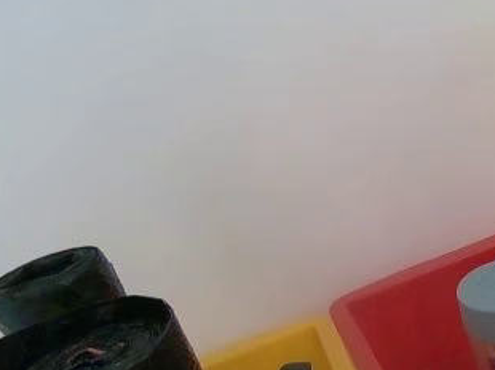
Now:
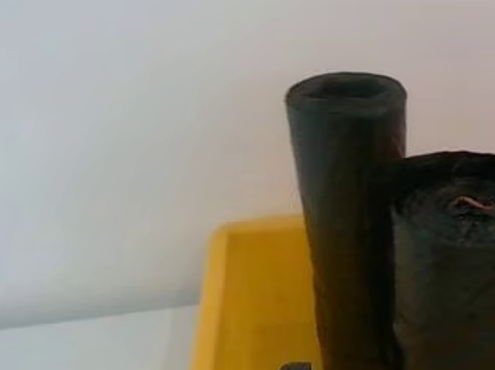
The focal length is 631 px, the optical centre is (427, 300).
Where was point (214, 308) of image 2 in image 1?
out of view
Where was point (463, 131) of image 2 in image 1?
[247, 266]
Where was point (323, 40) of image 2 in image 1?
[70, 225]
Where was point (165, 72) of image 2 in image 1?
out of view
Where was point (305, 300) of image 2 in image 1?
out of view
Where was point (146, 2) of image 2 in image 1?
out of view
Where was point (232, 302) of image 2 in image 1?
out of view
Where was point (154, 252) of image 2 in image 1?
out of view
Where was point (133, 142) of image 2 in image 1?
out of view
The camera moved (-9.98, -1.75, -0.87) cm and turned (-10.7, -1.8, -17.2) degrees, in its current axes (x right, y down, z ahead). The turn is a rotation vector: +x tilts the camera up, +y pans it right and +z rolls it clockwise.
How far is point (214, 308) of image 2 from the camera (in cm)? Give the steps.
Match in image 1: out of view, so can't triangulate
Estimated depth ≈ 30.8 cm
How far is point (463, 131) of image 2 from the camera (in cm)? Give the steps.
Match in image 1: (247, 266)
Lens distortion: small
Corrected for the turn = (247, 266) rotated by (10.7, 1.8, 17.2) degrees = (298, 97)
Parallax in x = 298 − 463 = -165 px
Pixels from centre = 298 − 427 = -129 px
Depth = (focal length × move right − pixels from centre × move ahead) ÷ parallax = (631 × (-9.98) − (-129) × (-0.87)) ÷ (-165) = (-6297.38 − 112.23) ÷ (-165) = -6409.61 ÷ (-165) = 38.8 cm
